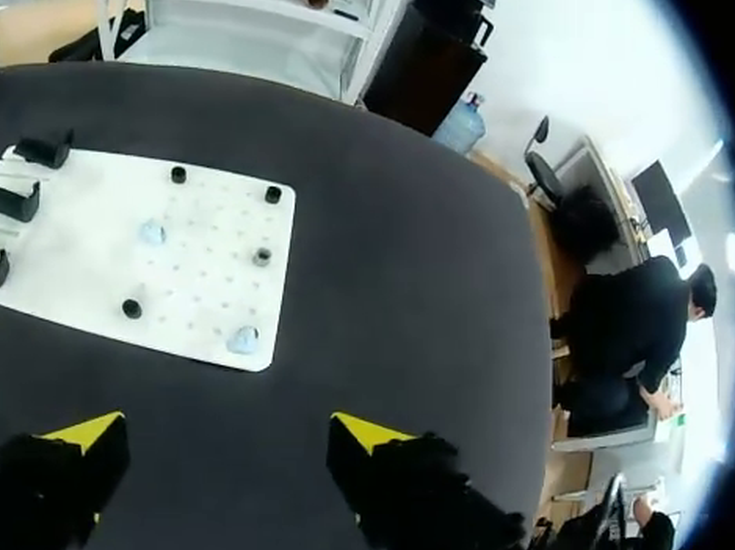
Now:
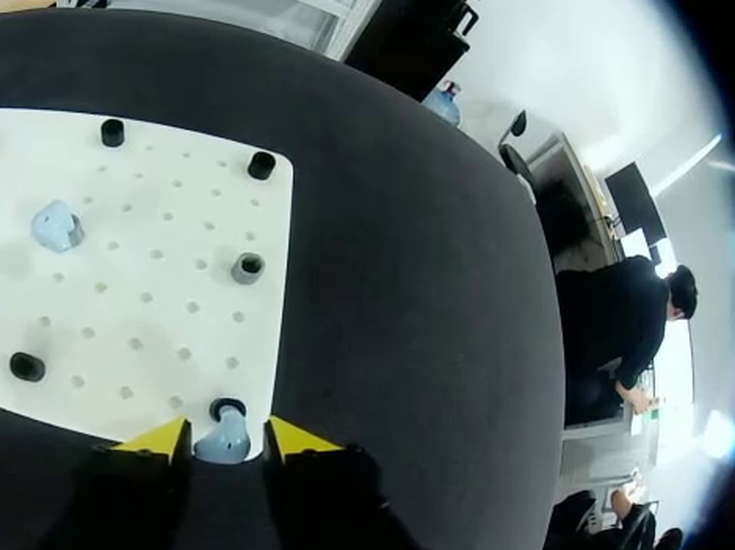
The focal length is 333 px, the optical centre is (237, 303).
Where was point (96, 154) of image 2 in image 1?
[168, 188]
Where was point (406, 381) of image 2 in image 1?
[374, 335]
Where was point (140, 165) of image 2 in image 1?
[197, 196]
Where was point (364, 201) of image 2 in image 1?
[348, 214]
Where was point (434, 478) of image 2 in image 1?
[401, 412]
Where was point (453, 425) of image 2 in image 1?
[417, 374]
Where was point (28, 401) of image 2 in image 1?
[130, 333]
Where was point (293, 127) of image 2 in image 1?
[303, 164]
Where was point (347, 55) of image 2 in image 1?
[373, 75]
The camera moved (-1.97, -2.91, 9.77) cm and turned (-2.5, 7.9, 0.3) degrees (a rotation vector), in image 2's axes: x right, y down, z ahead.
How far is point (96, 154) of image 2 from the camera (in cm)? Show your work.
Match in image 1: (168, 188)
Lens distortion: too large to triangulate
Estimated depth ≈ 14.9 cm
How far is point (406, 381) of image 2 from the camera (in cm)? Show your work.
Match in image 1: (374, 335)
Lens distortion: too large to triangulate
Estimated depth ≈ 16.3 cm
